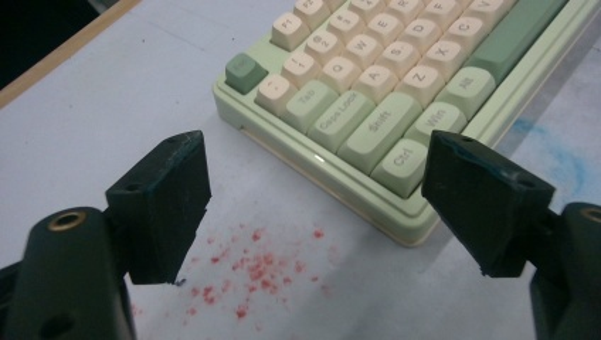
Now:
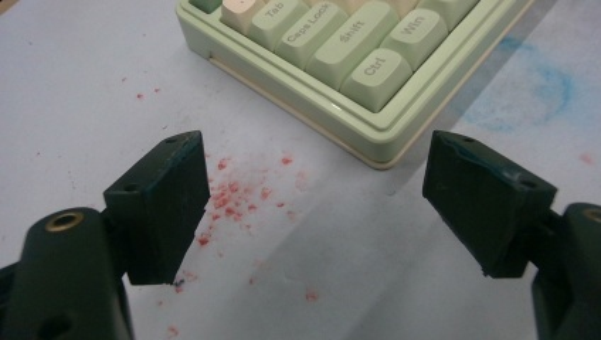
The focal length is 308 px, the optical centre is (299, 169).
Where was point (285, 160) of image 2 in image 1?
[317, 234]
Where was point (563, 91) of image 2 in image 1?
[576, 174]
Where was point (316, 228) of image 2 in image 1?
[350, 304]
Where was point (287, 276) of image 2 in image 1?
out of view
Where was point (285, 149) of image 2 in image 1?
[317, 223]
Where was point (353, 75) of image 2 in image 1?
[384, 164]
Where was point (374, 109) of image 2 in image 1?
[404, 195]
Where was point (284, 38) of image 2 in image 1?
[316, 125]
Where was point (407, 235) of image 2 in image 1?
[438, 315]
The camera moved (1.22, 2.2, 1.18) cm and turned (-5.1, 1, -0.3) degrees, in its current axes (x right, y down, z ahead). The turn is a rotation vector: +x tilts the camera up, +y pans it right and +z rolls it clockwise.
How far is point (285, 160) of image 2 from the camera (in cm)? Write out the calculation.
In image 1: (317, 234)
Lens distortion: small
Without the rotation = (317, 234) rotated by (5.1, -1, 0.3) degrees = (311, 206)
Parallax in y = 206 - 160 = 46 px
Pixels from centre = 206 - 169 = 37 px
Depth = (focal length × move down - pixels from centre × move ahead) / parallax = (308 × 2.2 - 37 × 1.18) / 46 = (677.6 - 43.66) / 46 = 633.94 / 46 = 13.8 cm
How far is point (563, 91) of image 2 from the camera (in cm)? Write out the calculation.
In image 1: (576, 174)
Lens distortion: small
Without the rotation = (576, 174) rotated by (5.1, -1, 0.3) degrees = (567, 148)
Parallax in y = 148 - 91 = 57 px
Pixels from centre = 148 - 169 = -21 px
Depth = (focal length × move down - pixels from centre × move ahead) / parallax = (308 × 2.2 - (-21) × 1.18) / 57 = (677.6 - (-24.78)) / 57 = 702.38 / 57 = 12.3 cm
